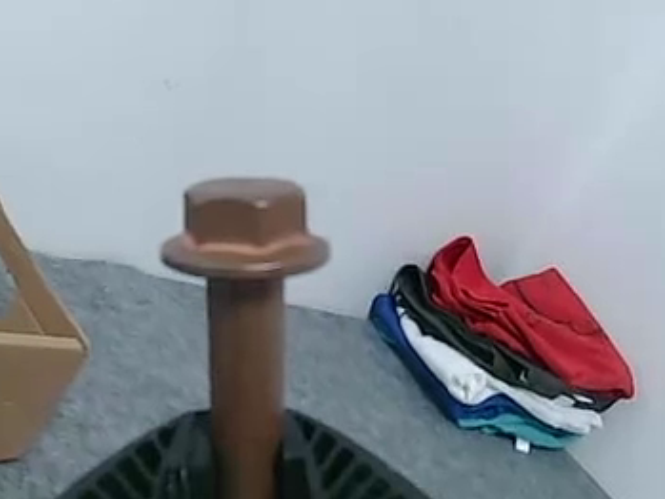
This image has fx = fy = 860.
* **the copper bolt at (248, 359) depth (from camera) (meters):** 0.111
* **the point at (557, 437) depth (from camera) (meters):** 0.713
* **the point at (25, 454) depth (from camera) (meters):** 0.377
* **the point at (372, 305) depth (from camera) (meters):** 0.754
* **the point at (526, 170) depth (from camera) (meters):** 0.766
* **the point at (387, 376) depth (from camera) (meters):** 0.677
